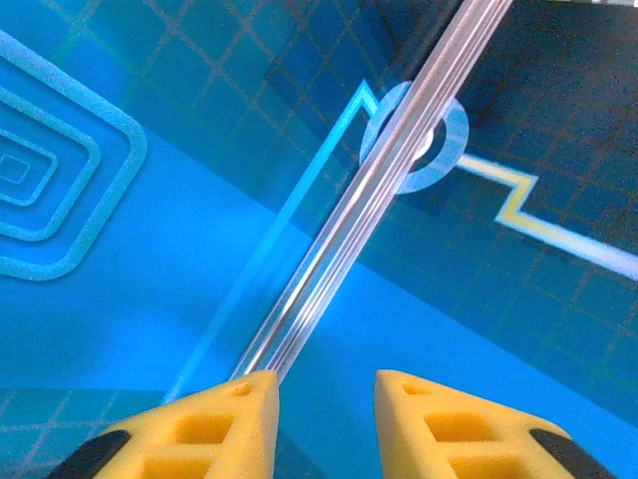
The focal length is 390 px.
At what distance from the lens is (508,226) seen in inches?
13.97

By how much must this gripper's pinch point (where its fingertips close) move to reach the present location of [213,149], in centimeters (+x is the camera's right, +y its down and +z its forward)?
(-7.9, -10.3, 19.0)

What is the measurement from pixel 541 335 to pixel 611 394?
59mm

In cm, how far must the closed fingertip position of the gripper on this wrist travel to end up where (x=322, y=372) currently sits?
32.0

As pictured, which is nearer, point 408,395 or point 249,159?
point 408,395

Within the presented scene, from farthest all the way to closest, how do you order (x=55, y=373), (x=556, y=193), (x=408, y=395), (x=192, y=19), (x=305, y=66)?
(x=556, y=193), (x=305, y=66), (x=55, y=373), (x=192, y=19), (x=408, y=395)

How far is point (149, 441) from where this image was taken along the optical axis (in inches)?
2.38

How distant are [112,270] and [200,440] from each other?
229mm

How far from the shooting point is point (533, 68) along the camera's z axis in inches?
15.25

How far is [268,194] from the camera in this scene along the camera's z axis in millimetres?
340

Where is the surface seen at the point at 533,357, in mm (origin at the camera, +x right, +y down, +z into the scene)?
(174, 93, 316)

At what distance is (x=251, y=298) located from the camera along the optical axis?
1.256 feet

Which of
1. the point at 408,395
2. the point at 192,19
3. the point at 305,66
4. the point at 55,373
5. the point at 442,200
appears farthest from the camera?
the point at 442,200

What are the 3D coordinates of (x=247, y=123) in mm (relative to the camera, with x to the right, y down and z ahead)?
(-55, -90, 293)

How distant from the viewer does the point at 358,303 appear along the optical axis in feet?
1.32

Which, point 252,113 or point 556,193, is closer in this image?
point 252,113

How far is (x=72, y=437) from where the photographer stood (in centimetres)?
30.1

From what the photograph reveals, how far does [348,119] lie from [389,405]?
332mm

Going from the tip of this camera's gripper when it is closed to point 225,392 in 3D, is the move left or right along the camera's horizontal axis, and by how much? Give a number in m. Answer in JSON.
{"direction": "left", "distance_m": 0.020}

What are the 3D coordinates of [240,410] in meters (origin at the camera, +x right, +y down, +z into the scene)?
(-0.014, 0.030, 0.070)

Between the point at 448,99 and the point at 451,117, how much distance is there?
2.0 centimetres

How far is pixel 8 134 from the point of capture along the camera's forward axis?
0.638 ft

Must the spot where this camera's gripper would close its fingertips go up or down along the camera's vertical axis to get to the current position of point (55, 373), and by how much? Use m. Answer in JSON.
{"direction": "down", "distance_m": 0.056}

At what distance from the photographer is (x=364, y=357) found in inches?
15.07

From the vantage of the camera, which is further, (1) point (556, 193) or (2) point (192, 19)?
(1) point (556, 193)

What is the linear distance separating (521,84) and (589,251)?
18.2 cm

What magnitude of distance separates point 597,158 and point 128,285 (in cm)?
39.8
